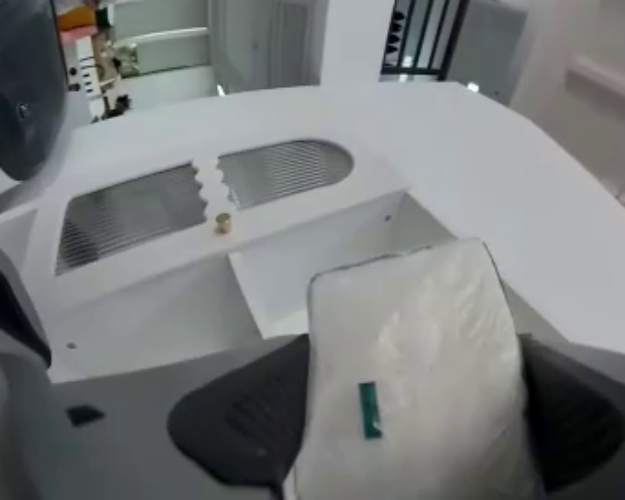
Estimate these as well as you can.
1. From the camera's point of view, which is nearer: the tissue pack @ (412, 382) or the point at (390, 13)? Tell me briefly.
The tissue pack @ (412, 382), I think.
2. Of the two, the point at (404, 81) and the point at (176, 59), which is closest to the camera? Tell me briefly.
Closer: the point at (404, 81)
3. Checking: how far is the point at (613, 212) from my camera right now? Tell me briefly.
Around 79 centimetres.
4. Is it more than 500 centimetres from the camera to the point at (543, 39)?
No.
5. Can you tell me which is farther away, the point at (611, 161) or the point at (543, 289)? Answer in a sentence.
The point at (611, 161) is deeper.
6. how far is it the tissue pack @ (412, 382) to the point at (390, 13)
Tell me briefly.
About 198 centimetres apart.
